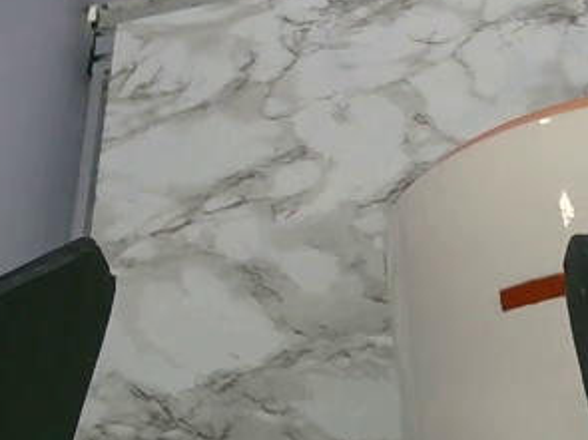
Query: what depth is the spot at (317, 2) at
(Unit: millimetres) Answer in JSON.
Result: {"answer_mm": 630}
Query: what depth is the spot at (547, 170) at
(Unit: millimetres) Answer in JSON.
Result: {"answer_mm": 234}
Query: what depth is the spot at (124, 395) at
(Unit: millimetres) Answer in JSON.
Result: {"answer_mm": 520}
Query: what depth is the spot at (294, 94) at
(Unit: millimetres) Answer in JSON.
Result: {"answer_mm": 593}
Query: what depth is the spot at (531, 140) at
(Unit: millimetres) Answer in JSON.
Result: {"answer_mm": 240}
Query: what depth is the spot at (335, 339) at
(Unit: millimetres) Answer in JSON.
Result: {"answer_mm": 496}
